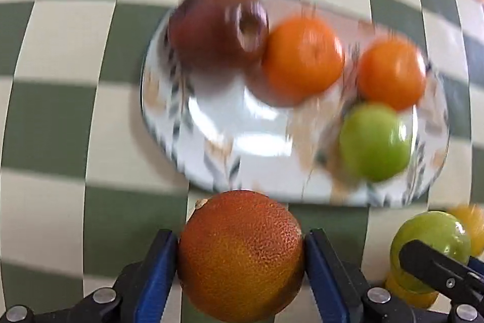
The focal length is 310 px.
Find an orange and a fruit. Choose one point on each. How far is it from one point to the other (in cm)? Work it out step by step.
Orange: at (392, 65), depth ≈ 21.6 cm
Fruit: at (240, 247), depth ≈ 10.2 cm
Gap in the image plane ≈ 15.8 cm
Depth gap = 21.6 - 10.2 = 11.4 cm
Distance = √(gap in the image plane² + depth gap²) = √(15.8² + 11.4²) = 19.5 cm
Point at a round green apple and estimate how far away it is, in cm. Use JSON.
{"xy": [437, 229], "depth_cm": 16.1}
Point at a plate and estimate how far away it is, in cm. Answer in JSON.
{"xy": [226, 140], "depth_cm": 23.3}
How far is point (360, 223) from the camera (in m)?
0.264
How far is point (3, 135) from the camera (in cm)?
20.4
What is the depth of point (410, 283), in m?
0.167
